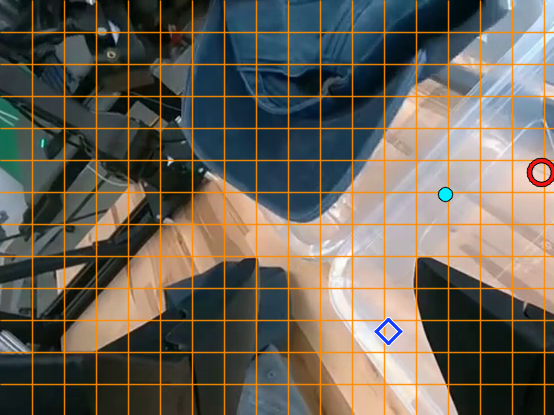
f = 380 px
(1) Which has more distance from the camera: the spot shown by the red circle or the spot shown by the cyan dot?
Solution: the spot shown by the cyan dot
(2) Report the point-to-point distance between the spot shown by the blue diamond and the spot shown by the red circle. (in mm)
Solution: 207 mm
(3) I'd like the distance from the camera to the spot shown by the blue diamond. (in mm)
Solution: 351 mm
